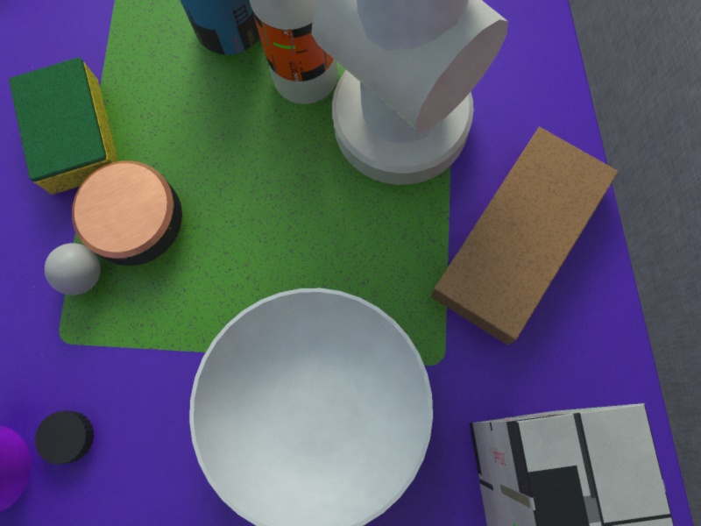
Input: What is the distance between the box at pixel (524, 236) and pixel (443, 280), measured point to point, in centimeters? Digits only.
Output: 7.4
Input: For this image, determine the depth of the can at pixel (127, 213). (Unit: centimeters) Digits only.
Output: 53.8
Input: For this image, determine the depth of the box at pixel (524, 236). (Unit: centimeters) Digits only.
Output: 52.1
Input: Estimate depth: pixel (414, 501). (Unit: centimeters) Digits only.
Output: 51.0
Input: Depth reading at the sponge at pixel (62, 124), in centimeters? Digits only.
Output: 55.7
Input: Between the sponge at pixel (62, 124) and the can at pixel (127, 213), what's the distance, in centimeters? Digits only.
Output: 10.0
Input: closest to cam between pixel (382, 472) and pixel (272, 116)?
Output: pixel (382, 472)
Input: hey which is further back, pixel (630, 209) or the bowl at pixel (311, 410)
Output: pixel (630, 209)
